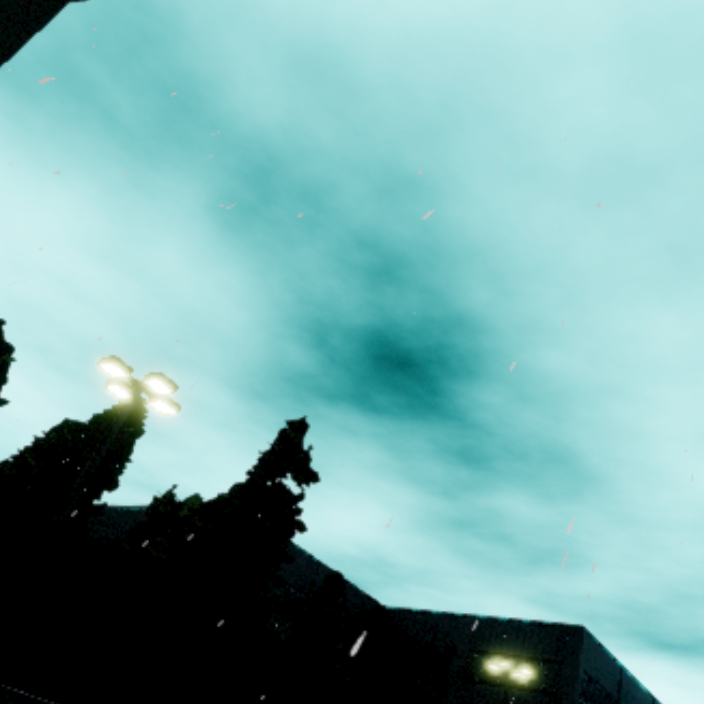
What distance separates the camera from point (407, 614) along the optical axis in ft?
167

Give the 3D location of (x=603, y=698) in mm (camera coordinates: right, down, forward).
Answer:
(17104, 23527, 43921)

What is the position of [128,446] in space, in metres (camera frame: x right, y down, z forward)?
(-10.08, 4.63, 34.22)

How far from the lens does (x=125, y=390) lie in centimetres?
2058

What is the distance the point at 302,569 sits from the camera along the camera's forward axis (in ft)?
154

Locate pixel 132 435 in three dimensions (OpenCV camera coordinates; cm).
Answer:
(-1018, 424, 3522)

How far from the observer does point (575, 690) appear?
4007 centimetres

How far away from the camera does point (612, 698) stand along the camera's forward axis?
4472 centimetres

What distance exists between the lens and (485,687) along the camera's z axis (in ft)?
143

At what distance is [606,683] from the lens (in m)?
44.2

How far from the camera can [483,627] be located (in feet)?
152

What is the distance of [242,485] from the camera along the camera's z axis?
93.6 ft
